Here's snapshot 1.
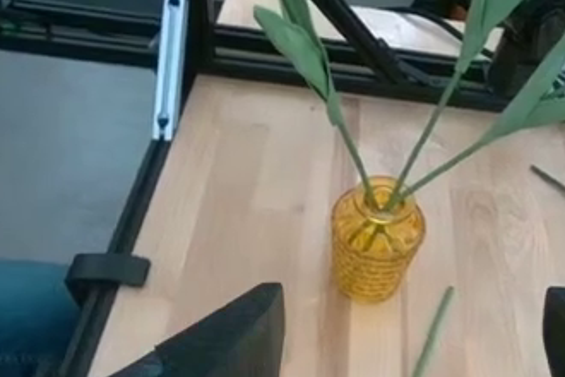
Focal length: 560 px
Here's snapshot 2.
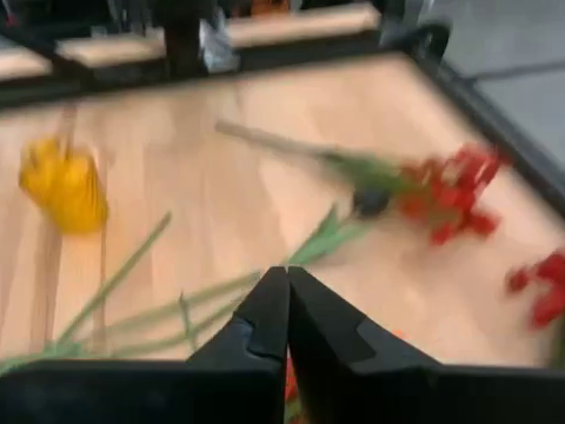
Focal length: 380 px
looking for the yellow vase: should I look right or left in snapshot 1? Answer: right
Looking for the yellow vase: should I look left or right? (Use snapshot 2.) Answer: left
